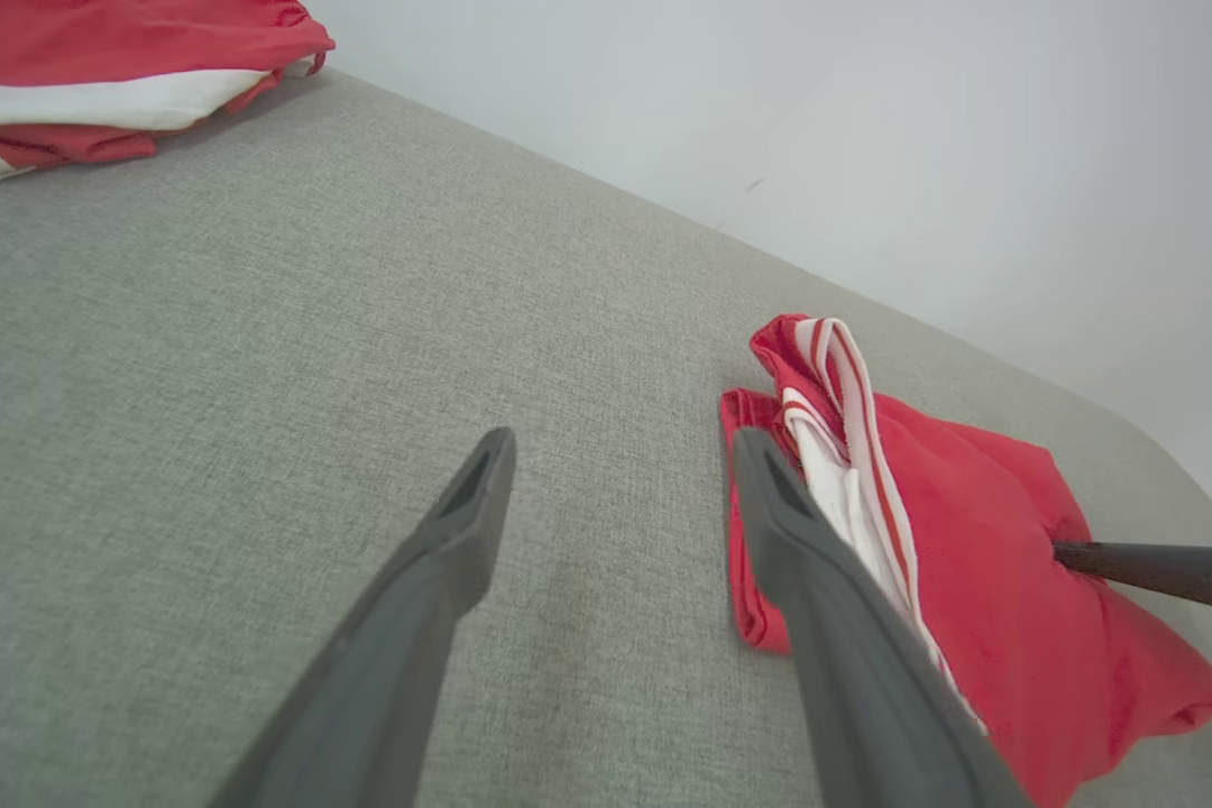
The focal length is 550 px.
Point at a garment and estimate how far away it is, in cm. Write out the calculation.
Pixel: (1080, 677)
Edge pixels: (782, 316), (1136, 740)
Apparent span = sqrt((1136 - 782)^2 + (740 - 316)^2) = 552 px
Real span ≈ 20.7 cm
Distance = focal length * real span / apparent span = 550 * 20.7 / 552 = 20.6 cm
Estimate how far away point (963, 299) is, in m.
0.641
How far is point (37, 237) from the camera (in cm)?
16.6
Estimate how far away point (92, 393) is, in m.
0.142
